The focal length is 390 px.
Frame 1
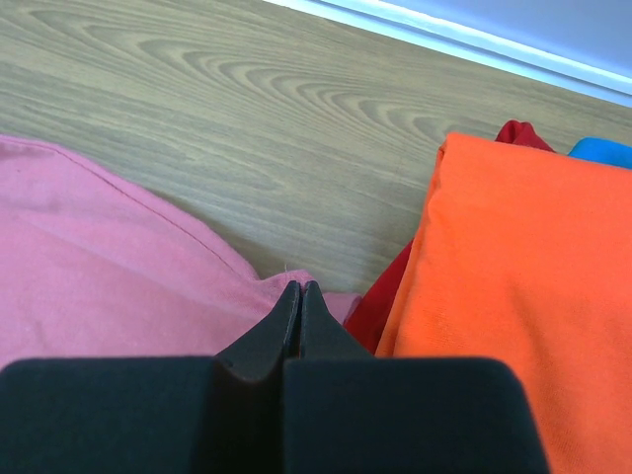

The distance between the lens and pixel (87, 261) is 26 centimetres.
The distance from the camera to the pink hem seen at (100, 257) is 26 centimetres.
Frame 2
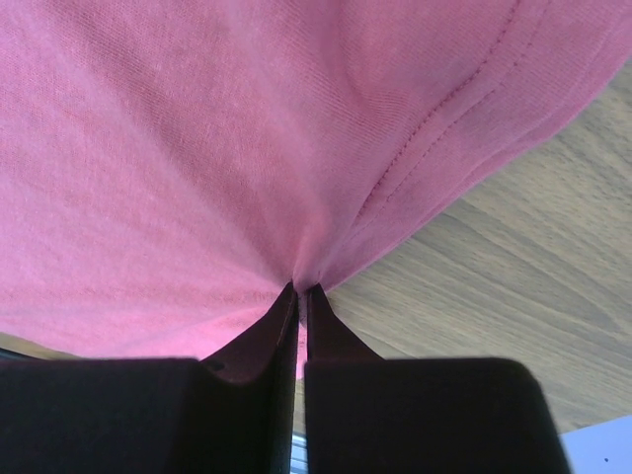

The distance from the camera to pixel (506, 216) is 12 centimetres.
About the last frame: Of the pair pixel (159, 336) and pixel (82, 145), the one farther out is pixel (159, 336).
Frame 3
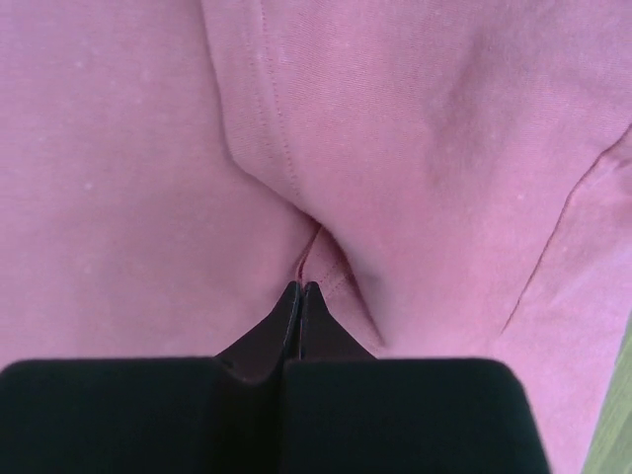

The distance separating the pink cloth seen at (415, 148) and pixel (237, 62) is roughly 7 centimetres.
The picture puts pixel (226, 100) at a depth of 14 centimetres.
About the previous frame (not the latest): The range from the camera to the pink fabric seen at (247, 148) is 11 centimetres.
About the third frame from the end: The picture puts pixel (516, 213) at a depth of 15 centimetres.
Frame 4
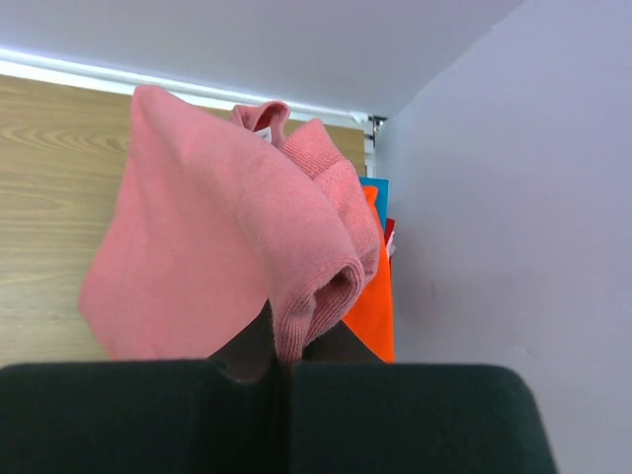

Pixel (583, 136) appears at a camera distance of 30 centimetres.
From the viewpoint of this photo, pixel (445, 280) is 45 centimetres away.
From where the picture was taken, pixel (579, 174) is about 30 centimetres away.
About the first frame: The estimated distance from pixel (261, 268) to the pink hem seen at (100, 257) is 11 centimetres.
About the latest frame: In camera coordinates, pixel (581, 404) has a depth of 29 centimetres.
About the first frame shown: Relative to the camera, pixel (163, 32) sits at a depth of 29 centimetres.
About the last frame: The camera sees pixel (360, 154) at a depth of 55 centimetres.
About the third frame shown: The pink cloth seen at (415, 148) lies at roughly 15 centimetres from the camera.
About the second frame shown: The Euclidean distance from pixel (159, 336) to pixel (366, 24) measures 16 centimetres.
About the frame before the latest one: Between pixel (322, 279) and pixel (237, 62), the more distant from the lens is pixel (322, 279).
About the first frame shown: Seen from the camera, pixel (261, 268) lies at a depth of 26 centimetres.
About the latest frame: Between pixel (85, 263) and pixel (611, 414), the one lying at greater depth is pixel (85, 263).
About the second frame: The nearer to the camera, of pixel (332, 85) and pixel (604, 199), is pixel (332, 85).
